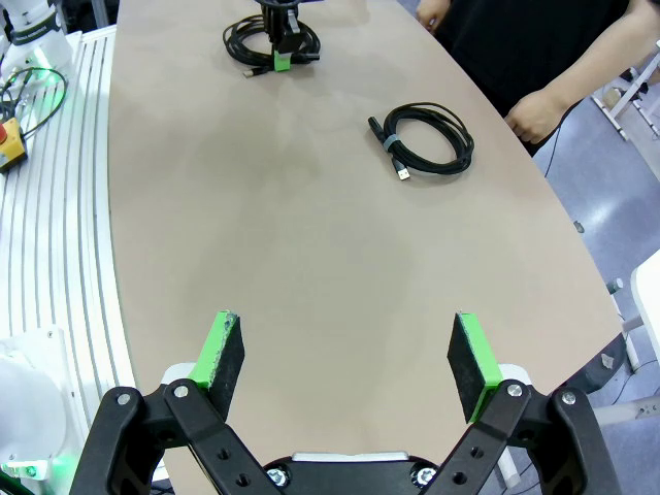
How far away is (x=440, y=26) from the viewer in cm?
74.3

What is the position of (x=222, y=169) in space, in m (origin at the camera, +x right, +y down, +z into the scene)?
(-0.130, -0.102, 0.421)

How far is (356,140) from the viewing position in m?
0.473

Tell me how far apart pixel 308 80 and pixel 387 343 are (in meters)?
0.391

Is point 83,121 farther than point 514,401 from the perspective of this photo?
Yes

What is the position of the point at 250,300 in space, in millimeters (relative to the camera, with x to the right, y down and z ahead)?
(-81, 44, 360)

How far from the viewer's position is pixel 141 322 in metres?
0.331

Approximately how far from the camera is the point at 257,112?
1.540 feet

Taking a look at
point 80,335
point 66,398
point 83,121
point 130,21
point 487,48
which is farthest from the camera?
point 487,48

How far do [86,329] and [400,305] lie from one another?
431 mm

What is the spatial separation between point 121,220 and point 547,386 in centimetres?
52.7

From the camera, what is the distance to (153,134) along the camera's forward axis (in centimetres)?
42.9

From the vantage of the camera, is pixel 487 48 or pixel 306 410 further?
pixel 487 48

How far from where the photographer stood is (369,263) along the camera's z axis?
0.400 m

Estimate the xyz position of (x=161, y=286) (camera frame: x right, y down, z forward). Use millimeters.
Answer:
(-173, 31, 350)

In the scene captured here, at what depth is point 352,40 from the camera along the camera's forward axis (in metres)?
0.584

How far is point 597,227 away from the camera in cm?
176.1

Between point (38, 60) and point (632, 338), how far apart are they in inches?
101.42

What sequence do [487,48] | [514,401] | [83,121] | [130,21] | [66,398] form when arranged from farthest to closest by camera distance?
1. [487,48]
2. [83,121]
3. [130,21]
4. [66,398]
5. [514,401]

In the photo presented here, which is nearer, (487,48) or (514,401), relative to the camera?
(514,401)

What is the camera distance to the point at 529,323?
0.400 meters

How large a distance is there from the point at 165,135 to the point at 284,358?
0.317 metres

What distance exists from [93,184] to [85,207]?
0.049 m
